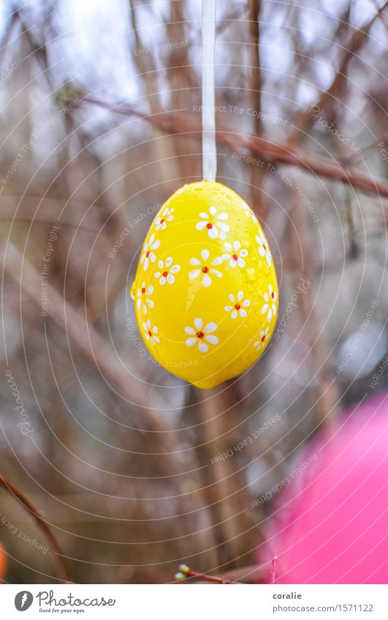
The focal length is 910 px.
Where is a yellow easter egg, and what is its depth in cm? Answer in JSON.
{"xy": [205, 286], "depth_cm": 26.0}
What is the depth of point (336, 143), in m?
0.376
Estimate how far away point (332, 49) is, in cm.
36.3
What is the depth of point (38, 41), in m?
0.370
